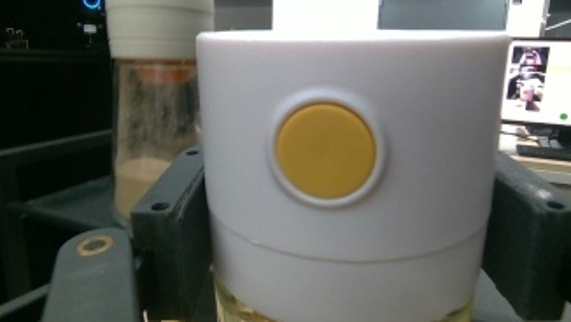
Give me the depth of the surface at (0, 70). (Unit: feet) 3.8 feet
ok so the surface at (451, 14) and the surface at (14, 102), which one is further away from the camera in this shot the surface at (451, 14)
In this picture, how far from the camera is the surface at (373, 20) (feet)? 10.9 feet
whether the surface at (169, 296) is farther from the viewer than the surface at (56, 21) nope
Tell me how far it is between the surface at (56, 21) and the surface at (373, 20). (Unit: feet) 8.7 feet
